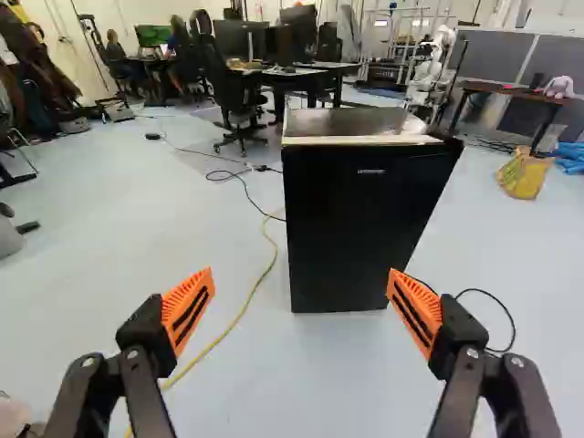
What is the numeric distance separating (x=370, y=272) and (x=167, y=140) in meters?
3.133

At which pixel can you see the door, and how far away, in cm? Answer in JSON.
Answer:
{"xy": [338, 195], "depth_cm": 61.3}

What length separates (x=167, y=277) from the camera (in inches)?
46.15

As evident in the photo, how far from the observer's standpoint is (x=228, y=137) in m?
2.625

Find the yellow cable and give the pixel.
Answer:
(251,297)

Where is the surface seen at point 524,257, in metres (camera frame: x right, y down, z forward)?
(1.366, 0.192, 1.307)

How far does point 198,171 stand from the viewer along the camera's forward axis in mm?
2155

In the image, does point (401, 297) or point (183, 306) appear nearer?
point (183, 306)

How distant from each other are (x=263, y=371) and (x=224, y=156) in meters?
2.196

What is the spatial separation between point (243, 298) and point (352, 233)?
26.50 inches

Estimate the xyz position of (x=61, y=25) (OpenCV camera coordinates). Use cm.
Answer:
(-437.3, -368.0, 368.7)

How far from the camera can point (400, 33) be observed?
5.012m

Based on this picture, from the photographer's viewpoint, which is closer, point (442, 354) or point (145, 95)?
point (442, 354)

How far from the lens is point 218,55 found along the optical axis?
5.810 feet

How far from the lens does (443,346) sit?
11.1 cm

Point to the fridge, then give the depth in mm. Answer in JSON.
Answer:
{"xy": [364, 228], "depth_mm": 698}

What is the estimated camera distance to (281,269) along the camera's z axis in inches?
47.85

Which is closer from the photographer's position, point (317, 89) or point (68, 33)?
point (317, 89)

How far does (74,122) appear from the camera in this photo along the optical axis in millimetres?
3168

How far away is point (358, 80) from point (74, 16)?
6013 mm

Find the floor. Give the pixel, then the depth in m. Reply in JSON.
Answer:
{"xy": [100, 247], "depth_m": 1.354}
